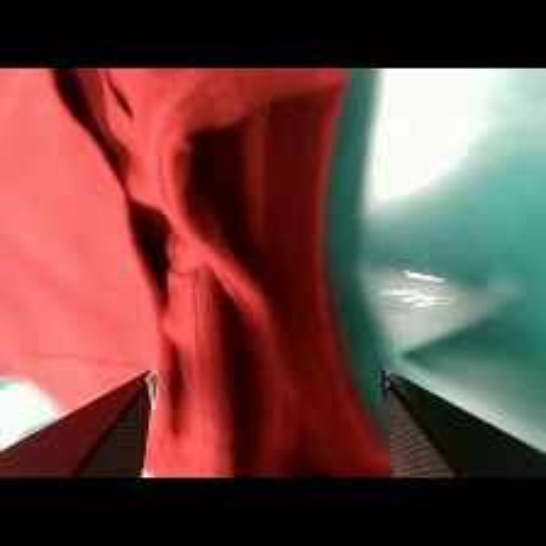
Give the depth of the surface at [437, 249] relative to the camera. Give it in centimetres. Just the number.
15.6
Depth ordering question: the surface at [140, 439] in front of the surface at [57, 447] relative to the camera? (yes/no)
no
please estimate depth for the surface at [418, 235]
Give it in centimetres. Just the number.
15.8
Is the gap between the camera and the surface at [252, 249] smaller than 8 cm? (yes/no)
no
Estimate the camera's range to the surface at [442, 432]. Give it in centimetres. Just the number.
12.9
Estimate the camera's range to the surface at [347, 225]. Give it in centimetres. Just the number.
16.6
